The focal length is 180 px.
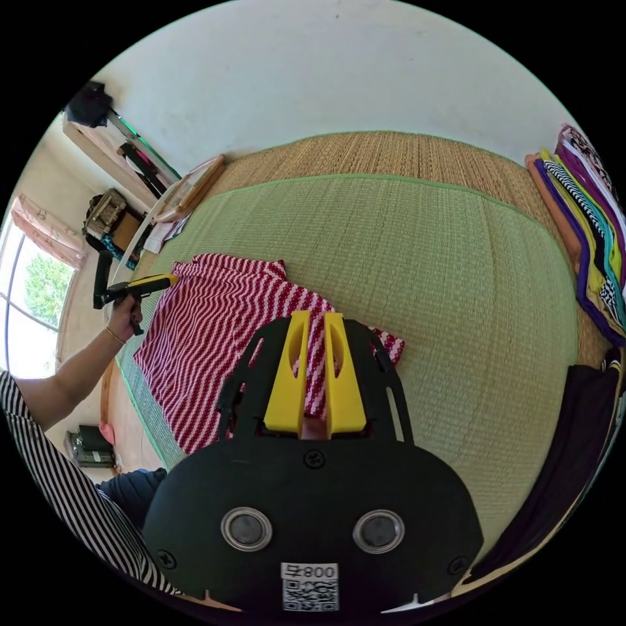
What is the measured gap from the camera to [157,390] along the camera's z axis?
0.252 metres

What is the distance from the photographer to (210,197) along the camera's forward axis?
16.78 inches

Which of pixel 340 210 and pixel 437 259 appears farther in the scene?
pixel 340 210

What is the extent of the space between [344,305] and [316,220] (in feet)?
0.476

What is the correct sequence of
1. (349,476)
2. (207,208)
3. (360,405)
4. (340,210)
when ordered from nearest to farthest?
1. (349,476)
2. (360,405)
3. (340,210)
4. (207,208)

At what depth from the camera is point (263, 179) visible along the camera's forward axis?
34.8cm

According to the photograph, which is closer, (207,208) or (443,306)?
(443,306)

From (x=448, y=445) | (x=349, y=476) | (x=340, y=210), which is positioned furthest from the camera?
(x=340, y=210)

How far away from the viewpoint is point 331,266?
0.716 ft

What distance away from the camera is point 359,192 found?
23.9cm

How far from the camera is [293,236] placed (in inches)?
10.01

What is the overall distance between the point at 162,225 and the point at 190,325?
596 mm

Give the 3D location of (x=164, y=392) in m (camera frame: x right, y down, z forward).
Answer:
(-0.259, 0.127, 0.236)

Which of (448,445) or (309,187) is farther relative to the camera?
(309,187)

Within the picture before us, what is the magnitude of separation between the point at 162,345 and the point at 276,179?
1.391ft

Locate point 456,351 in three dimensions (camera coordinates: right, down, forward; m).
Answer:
(0.136, 0.032, 0.142)

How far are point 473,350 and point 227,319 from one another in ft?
0.962

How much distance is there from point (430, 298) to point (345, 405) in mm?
157

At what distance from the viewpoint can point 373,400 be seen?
2.65 inches

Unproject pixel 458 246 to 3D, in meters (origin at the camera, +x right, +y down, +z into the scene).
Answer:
(0.170, -0.085, 0.167)

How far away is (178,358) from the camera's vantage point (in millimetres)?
248

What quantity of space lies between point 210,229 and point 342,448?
18.51 inches

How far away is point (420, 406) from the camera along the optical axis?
0.463ft
